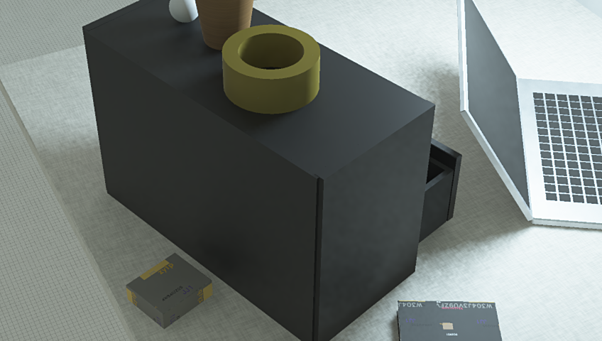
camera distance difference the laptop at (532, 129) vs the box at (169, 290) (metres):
0.3
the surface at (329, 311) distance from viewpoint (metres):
1.2
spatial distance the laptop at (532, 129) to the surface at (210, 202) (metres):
0.6
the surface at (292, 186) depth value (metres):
1.1
